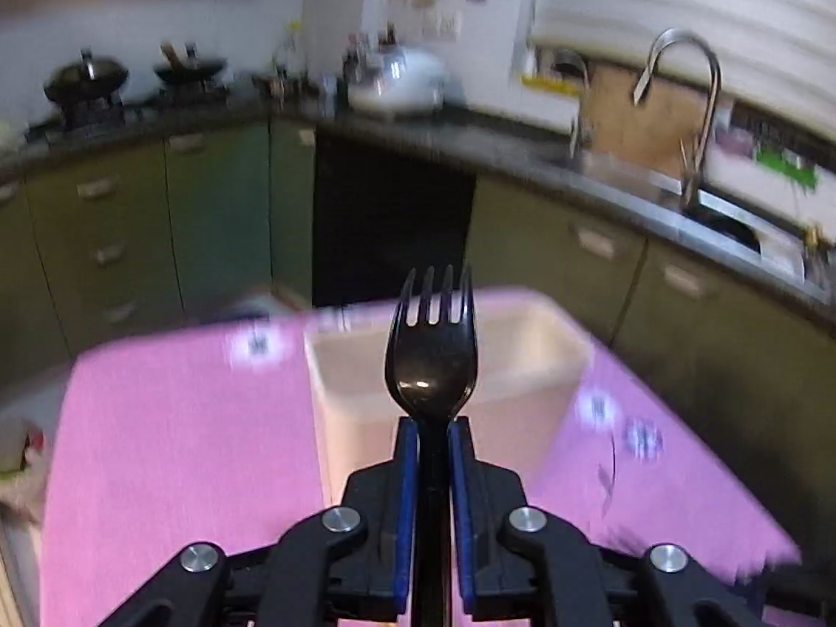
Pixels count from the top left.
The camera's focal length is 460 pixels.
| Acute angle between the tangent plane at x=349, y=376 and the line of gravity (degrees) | 9 |
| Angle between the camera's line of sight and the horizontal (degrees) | 33 |
